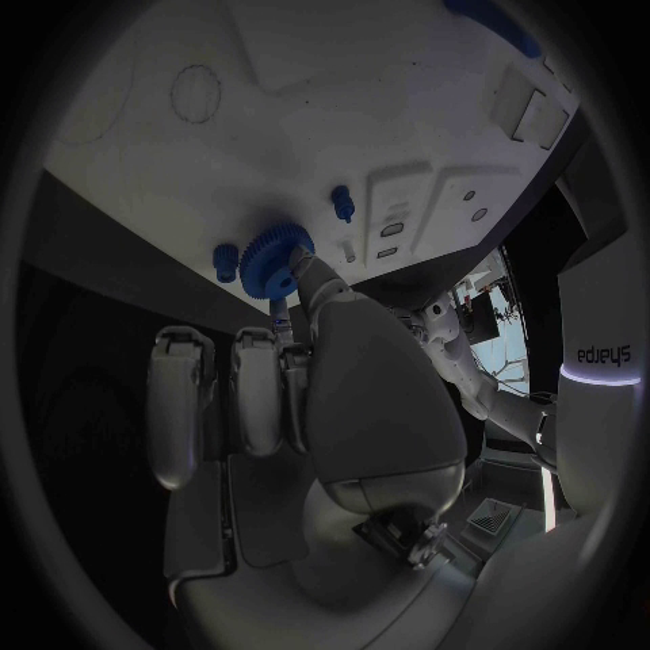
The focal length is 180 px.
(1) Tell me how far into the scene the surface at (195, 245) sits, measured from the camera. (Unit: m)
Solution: 0.117
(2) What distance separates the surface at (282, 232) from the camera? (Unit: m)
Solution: 0.127
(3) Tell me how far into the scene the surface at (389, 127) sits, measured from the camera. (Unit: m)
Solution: 0.079
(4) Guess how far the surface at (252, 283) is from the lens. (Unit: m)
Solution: 0.148
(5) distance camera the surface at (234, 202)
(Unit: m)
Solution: 0.100
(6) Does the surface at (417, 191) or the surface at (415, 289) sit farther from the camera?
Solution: surface at (415, 289)
